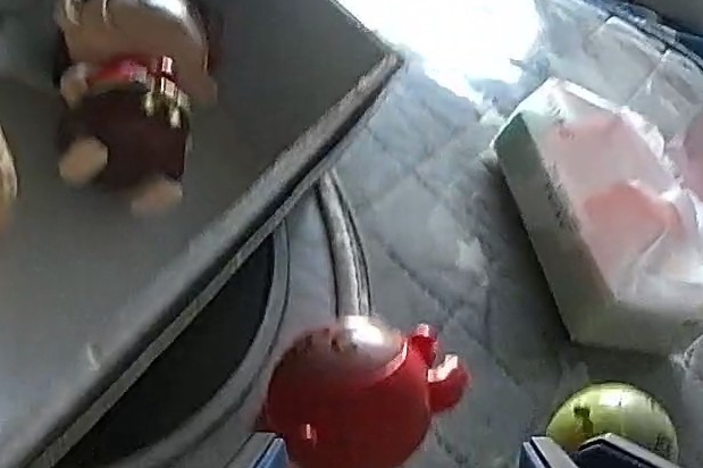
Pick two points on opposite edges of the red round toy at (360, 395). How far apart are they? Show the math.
True size ≈ 4.6 cm
Opposite edges: (304, 332), (412, 453)
Apparent size = √((412 − 304)² + (453 − 332)²) = 162 px
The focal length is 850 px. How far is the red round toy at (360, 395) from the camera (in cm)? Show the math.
Depth = focal length × true size ÷ apparent size = 850 × 4.6 ÷ 162 = 24.1 cm
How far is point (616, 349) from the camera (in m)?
0.386
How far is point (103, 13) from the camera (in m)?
0.260
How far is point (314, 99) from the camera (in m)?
0.321
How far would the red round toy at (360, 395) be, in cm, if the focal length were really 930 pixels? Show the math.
Depth = focal length × true size ÷ apparent size = 930 × 4.6 ÷ 162 = 26.4 cm
